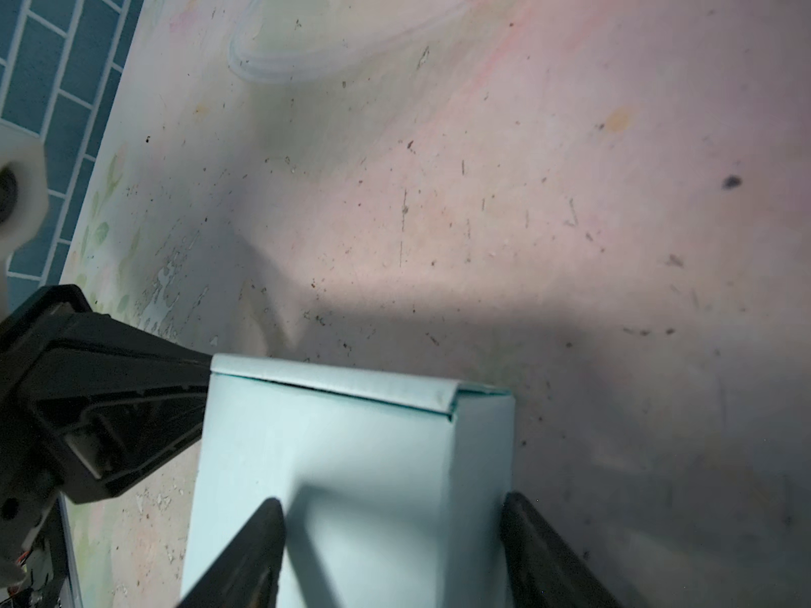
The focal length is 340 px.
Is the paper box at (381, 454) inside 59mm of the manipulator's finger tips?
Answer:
yes
